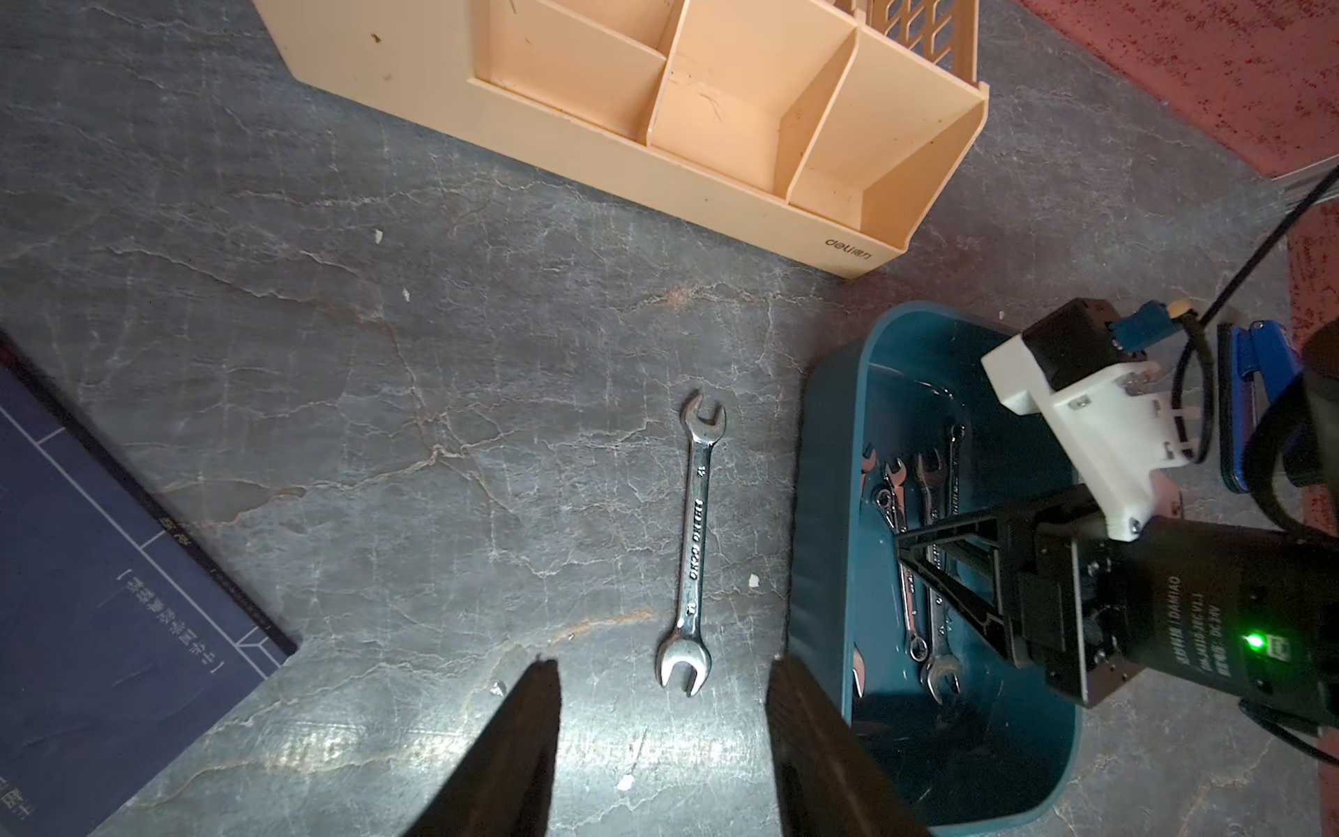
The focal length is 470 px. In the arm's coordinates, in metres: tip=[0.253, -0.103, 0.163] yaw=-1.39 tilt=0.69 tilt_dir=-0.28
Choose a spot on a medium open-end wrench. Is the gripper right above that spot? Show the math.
Medium open-end wrench: at (681, 649)
Where the gripper would land: (560, 564)
Offset right in the picture ≈ 0.064 m
Offset up in the picture ≈ -0.044 m
Picture right, in the arm's axes = (cos(yaw), sin(yaw)) = (cos(-1.39), sin(-1.39)) = (0.180, -0.984)
Picture up, in the arm's axes = (-sin(yaw), cos(yaw)) = (0.984, 0.180)
Move = offset right * picture right + offset up * picture up = 0.064 * (0.180, -0.984) + (-0.044) * (0.984, 0.180) = (-0.032, -0.071) m
New position = tip + move = (0.253, -0.103) + (-0.032, -0.071) = (0.221, -0.174) m
Length of the move = sqrt((-0.032)^2 + (-0.071)^2) = 0.078 m
Lined up (within 0.02 m)? 0.078 >= 0.02, so no
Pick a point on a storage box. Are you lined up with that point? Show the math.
Storage box: at (755, 117)
Where the gripper would land: (560, 564)
Offset right in the picture ≈ 0.098 m
Offset up in the picture ≈ 0.231 m
Picture right, in the arm's axes = (cos(yaw), sin(yaw)) = (cos(-1.39), sin(-1.39)) = (0.180, -0.984)
Picture up, in the arm's axes = (-sin(yaw), cos(yaw)) = (0.984, 0.180)
Move = offset right * picture right + offset up * picture up = 0.098 * (0.180, -0.984) + 0.231 * (0.984, 0.180) = (0.245, -0.055) m
New position = tip + move = (0.253, -0.103) + (0.245, -0.055) = (0.498, -0.158) m
Length of the move = sqrt(0.245^2 + (-0.055)^2) = 0.251 m
Lined up (within 0.02 m)? 0.251 >= 0.02, so no
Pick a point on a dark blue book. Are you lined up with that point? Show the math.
Dark blue book: at (137, 643)
Where the gripper would land: (560, 564)
Offset right in the picture ≈ -0.157 m
Offset up in the picture ≈ -0.018 m
Picture right, in the arm's axes = (cos(yaw), sin(yaw)) = (cos(-1.39), sin(-1.39)) = (0.180, -0.984)
Picture up, in the arm's axes = (-sin(yaw), cos(yaw)) = (0.984, 0.180)
Move = offset right * picture right + offset up * picture up = -0.157 * (0.180, -0.984) + (-0.018) * (0.984, 0.180) = (-0.046, 0.151) m
New position = tip + move = (0.253, -0.103) + (-0.046, 0.151) = (0.207, 0.048) m
Length of the move = sqrt((-0.046)^2 + 0.151^2) = 0.158 m
Lined up (within 0.02 m)? 0.158 >= 0.02, so no
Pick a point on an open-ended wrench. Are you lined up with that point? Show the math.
Open-ended wrench: at (890, 498)
Where the gripper would land: (560, 564)
Offset right in the picture ≈ 0.211 m
Offset up in the picture ≈ 0.029 m
Picture right, in the arm's axes = (cos(yaw), sin(yaw)) = (cos(-1.39), sin(-1.39)) = (0.180, -0.984)
Picture up, in the arm's axes = (-sin(yaw), cos(yaw)) = (0.984, 0.180)
Move = offset right * picture right + offset up * picture up = 0.211 * (0.180, -0.984) + 0.029 * (0.984, 0.180) = (0.067, -0.202) m
New position = tip + move = (0.253, -0.103) + (0.067, -0.202) = (0.320, -0.305) m
Length of the move = sqrt(0.067^2 + (-0.202)^2) = 0.213 m
Lined up (within 0.02 m)? 0.213 >= 0.02, so no
